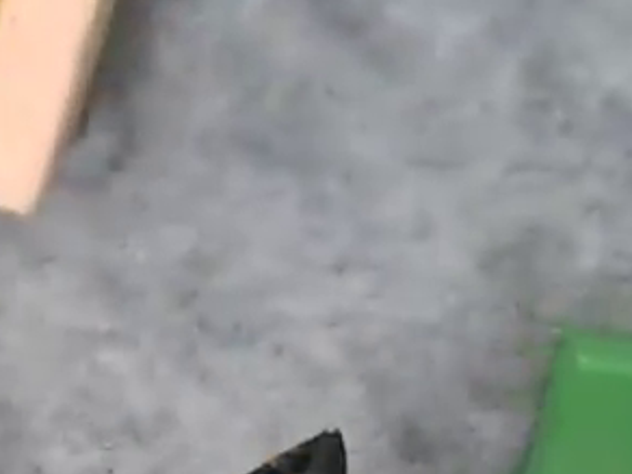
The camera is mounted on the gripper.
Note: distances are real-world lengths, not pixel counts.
The distance separating the spot at 161,323 and the spot at 89,431 is roughly 0.8 inches.
The distance separating the spot at 485,427 and the spot at 133,228 is roughly 2.0 inches.
The distance separating the spot at 237,202 and the spot at 498,273 is roughly 1.3 inches.
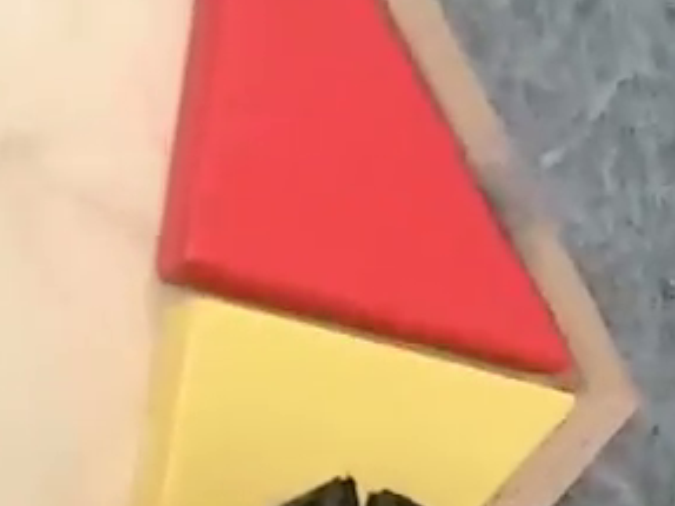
The distance separating the spot at 577,102 and the red triangle at 330,180 is roughly 2.6 inches.
The distance separating the spot at 62,116 and the spot at 412,130 is roughly 1.9 inches.
The distance separating the spot at 3,344 and the spot at 528,1 is roughly 4.3 inches.
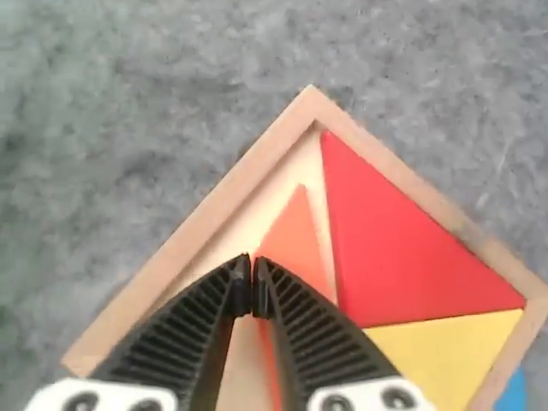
The distance separating the orange triangle at 295,244 and the spot at 185,382 is roughly 2.5 inches.
The distance separating the red triangle at 394,248 and the yellow triangle at 445,351 is roughly 1.5 inches.
The distance separating the spot at 522,98 and the square wooden tray at 206,224 is roughly 5.6 inches.
